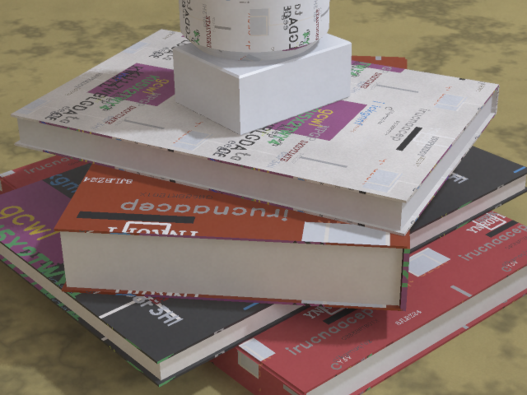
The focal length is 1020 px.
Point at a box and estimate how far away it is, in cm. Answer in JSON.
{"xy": [262, 84], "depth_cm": 40.3}
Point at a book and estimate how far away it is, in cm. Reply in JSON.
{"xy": [281, 164], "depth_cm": 38.4}
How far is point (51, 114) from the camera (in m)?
0.428
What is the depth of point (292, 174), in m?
0.377
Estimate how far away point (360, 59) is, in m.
0.520
